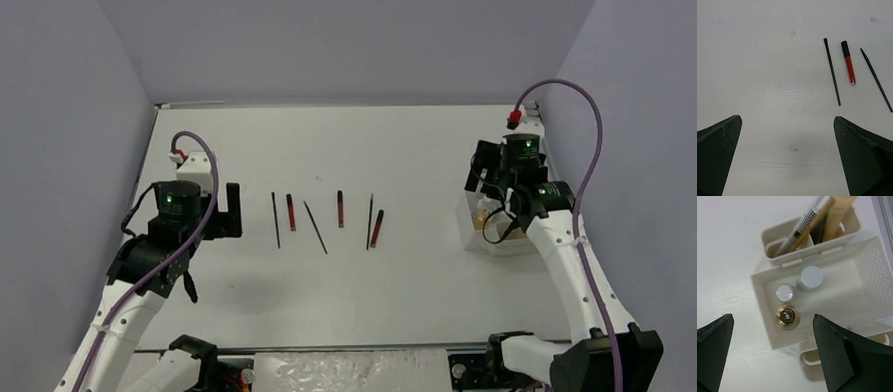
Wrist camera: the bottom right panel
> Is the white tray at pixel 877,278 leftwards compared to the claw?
no
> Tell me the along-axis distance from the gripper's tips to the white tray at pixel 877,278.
about 4.5in
